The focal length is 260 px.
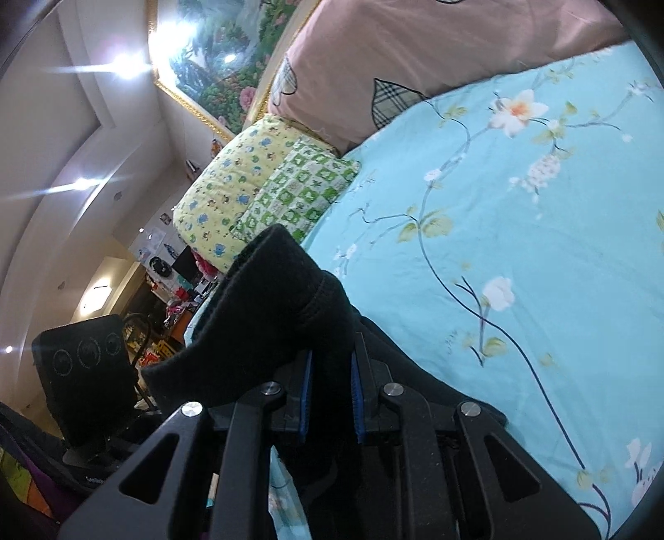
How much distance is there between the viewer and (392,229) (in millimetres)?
341

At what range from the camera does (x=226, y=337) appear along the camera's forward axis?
0.109 m

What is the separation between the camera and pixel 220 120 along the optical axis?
1.349 metres

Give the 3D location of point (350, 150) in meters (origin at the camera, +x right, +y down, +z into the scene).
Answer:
(0.065, -0.370, 0.709)

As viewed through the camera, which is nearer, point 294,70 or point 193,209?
point 294,70

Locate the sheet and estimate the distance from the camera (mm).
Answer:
(519, 249), 161 mm

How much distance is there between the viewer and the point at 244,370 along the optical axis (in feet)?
0.358

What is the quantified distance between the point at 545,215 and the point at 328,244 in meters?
0.389

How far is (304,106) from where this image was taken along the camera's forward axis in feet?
2.059

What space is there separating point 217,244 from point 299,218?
0.881 feet

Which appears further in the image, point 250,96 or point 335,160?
point 250,96

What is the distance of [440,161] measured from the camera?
0.340 metres

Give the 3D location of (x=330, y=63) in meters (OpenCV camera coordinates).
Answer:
(0.004, -0.496, 0.454)

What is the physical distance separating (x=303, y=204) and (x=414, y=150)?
316 millimetres

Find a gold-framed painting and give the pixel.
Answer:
(216, 54)

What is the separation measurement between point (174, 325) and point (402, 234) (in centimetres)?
286.2

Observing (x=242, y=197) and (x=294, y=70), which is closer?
(x=294, y=70)

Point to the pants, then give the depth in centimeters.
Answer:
[282,299], 12.0 centimeters

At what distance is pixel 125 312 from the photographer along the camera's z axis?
4.163m

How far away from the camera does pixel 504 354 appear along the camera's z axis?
124 mm
